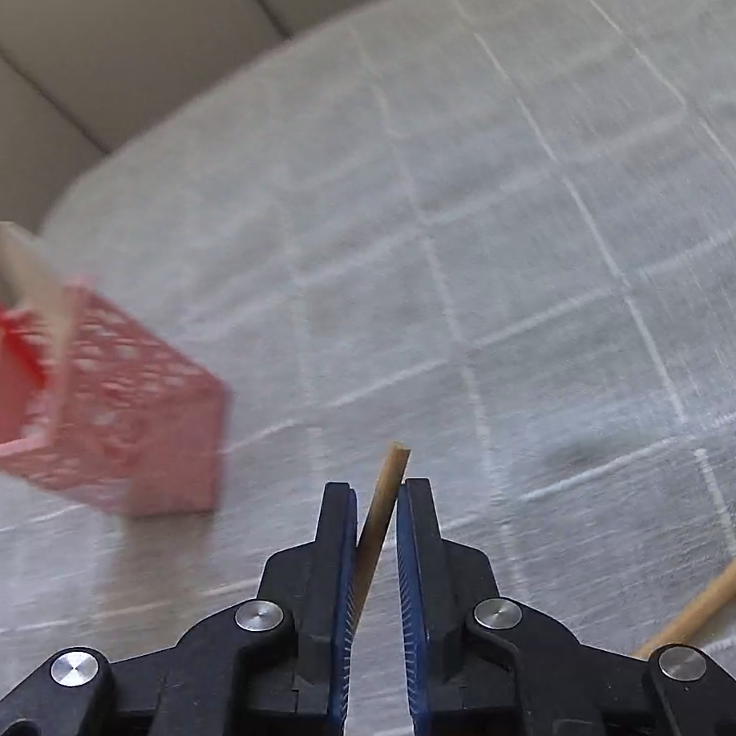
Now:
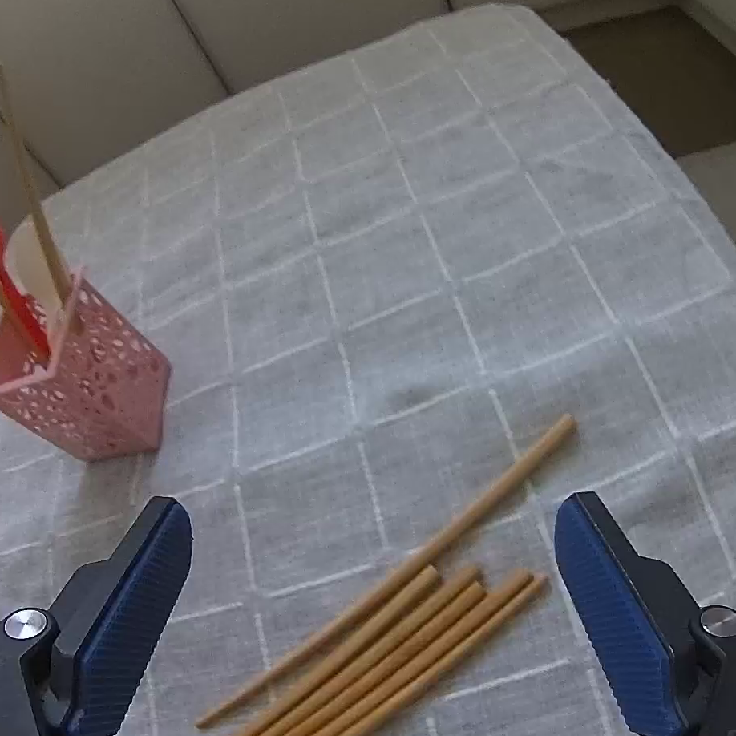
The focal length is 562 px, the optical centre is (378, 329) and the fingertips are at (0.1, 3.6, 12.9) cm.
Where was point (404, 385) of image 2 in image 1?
[566, 436]
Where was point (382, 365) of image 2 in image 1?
[532, 404]
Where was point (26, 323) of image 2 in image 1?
[23, 352]
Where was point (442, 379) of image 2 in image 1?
[623, 429]
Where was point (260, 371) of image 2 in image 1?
[353, 406]
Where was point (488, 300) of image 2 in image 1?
[678, 305]
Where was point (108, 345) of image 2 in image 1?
[132, 374]
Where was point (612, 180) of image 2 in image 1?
out of view
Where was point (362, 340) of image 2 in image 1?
[498, 363]
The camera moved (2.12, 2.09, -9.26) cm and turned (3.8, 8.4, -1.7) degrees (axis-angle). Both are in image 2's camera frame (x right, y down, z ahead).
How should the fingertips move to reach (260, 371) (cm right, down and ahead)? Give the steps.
Match in image 1: (353, 406)
Lens distortion: small
Without the rotation = (353, 406) rotated by (-3.8, -8.4, 1.7) degrees = (266, 444)
Shift in y = 444 - 371 = 73 px
Pixels from centre = 444 - 329 = 115 px
Depth = (focal length × move down - pixels from centre × move ahead) / shift = (562 × 2.09 - 115 × (-9.26)) / 73 = (1174.58 - (-1064.9)) / 73 = 2239.48 / 73 = 30.7 cm
Right of the camera = (x - centre x) × depth / focal length = (260 - 378) × 30.7 / 562 = -6.4 cm
Down from the camera = (y - centre y) × depth / focal length = (371 - 329) × 30.7 / 562 = 2.3 cm
From the fingertips = (right, down, depth) - fingertips = (-6.4, 2.3, 30.7) - (0.1, 3.6, 12.9) = (-6.5, -1.3, 17.8) cm
Is that point where the fingertips would close? no
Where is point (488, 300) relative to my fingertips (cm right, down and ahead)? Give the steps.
Match in image 1: (678, 305)
Lens distortion: too large to triangulate
Depth ≈ 27.4 cm
Right of the camera ≈ 5.5 cm
Down from the camera ≈ -1.5 cm
From the fingertips = (right, down, depth) - fingertips = (5.5, -1.5, 27.4) - (0.1, 3.6, 12.9) = (5.4, -5.1, 14.5) cm
Is that point where the fingertips would close? no
